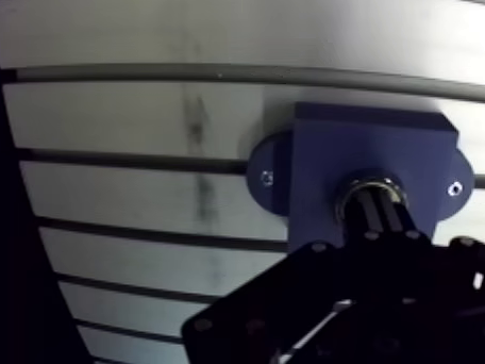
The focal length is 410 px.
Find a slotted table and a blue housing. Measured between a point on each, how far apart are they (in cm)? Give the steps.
Slotted table: pixel (150, 39), depth ≈ 18.1 cm
Blue housing: pixel (368, 138), depth ≈ 17.8 cm
Offset across the image ≈ 11.3 cm
Depth offset = 18.1 - 17.8 = 0.3 cm
Total distance = √(offset across the image² + depth offset²) = √(11.3² + 0.3²) = 11.3 cm
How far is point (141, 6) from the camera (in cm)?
17.4
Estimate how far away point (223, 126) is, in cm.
20.1
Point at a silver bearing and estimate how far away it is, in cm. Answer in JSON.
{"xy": [370, 181], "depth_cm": 18.0}
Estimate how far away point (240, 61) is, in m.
0.186
